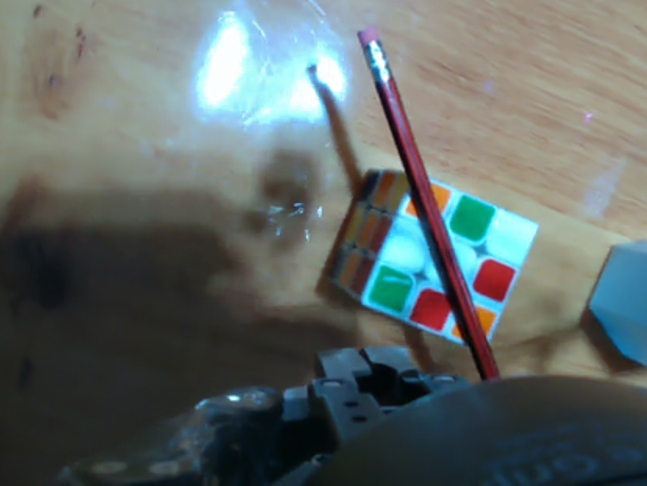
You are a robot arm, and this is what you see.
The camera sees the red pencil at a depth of 0.27 m.
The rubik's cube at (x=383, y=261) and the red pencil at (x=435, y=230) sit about 0.02 m from each other.
